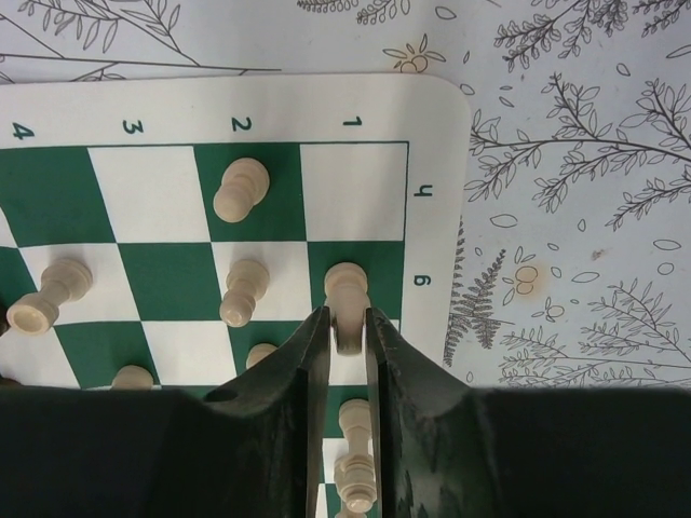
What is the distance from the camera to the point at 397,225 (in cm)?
16.0

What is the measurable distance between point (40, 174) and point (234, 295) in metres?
0.082

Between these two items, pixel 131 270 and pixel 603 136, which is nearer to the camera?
pixel 603 136

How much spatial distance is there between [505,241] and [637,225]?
50 mm

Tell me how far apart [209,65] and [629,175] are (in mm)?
150

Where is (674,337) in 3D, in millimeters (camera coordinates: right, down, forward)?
(144, 33, 186)

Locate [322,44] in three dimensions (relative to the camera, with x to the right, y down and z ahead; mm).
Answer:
(-9, -68, 131)

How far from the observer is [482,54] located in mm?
133

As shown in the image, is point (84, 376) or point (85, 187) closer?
point (85, 187)

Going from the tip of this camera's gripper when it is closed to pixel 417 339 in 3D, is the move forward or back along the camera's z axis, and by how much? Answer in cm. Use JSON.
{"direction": "forward", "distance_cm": 3.6}

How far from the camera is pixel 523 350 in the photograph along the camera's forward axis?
189mm

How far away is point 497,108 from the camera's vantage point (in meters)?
0.140

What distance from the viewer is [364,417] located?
0.638 feet

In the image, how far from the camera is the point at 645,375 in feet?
0.645

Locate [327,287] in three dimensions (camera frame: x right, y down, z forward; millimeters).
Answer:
(-9, 9, 166)

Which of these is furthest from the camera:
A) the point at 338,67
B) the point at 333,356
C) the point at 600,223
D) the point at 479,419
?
the point at 333,356

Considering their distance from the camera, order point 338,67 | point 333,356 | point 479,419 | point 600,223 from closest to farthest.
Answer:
1. point 479,419
2. point 338,67
3. point 600,223
4. point 333,356

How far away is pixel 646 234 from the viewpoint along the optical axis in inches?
6.38

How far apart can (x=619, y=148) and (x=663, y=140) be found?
0.049ft

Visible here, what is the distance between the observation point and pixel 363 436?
0.190 meters

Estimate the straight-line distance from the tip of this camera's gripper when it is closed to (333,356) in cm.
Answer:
4.7

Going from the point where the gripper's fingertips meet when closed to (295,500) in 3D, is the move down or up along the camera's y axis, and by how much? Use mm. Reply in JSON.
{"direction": "down", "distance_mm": 21}

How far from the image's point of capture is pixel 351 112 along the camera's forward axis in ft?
0.462

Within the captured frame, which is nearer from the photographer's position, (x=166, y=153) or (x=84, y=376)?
(x=166, y=153)

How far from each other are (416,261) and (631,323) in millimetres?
101

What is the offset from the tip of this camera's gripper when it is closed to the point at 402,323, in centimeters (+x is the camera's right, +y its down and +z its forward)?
(2.4, 0.6, 3.2)

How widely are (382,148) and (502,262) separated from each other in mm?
67
